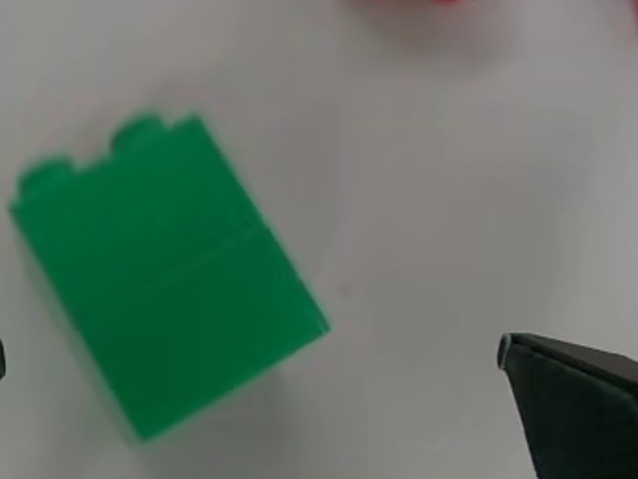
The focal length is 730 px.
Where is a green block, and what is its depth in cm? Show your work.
Pixel: (185, 300)
Edges: (104, 159), (237, 387)
Size in pixels = sqrt((237 - 104)**2 + (387 - 159)**2) = 264 px
Physical size ~ 4.1 cm
Depth = focal length * physical size / size in pixels = 730 * 4.1 / 264 = 11.3 cm
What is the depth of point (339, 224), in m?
0.147
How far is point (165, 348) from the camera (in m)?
0.109
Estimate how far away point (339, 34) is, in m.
0.158
